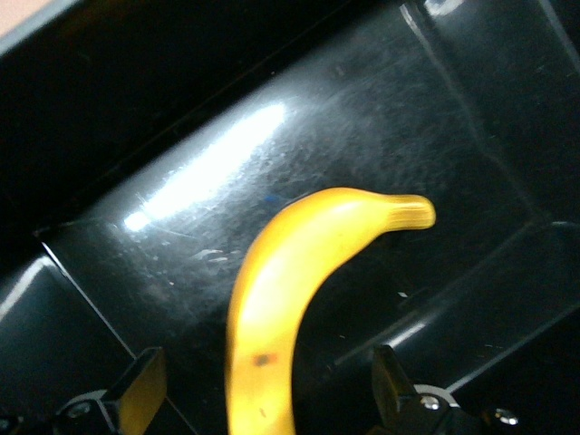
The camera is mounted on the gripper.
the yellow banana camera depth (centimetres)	15.9
